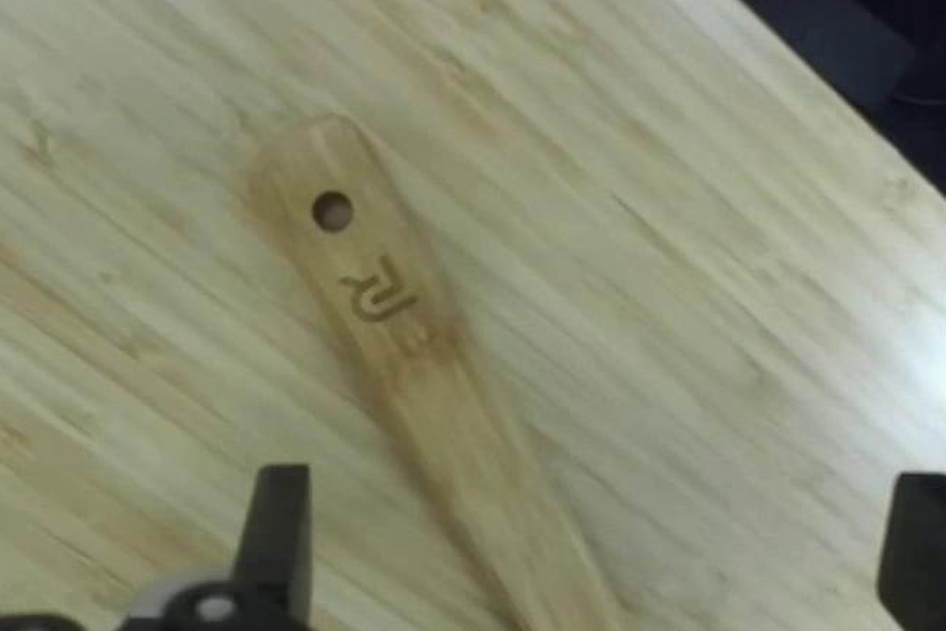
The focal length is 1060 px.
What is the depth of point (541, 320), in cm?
21.7
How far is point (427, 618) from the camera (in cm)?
24.0
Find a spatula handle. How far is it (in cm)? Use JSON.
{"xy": [480, 443], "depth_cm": 21.6}
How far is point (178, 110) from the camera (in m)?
0.199
